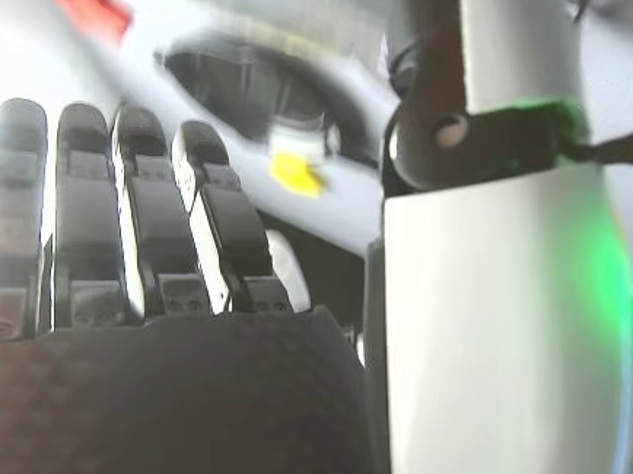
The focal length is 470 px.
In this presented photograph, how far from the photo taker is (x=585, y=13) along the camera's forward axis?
0.198 meters

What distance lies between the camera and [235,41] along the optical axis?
329 millimetres

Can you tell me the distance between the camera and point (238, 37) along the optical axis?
0.326m

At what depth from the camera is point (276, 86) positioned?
33.9cm

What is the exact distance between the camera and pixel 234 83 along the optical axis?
1.156 ft
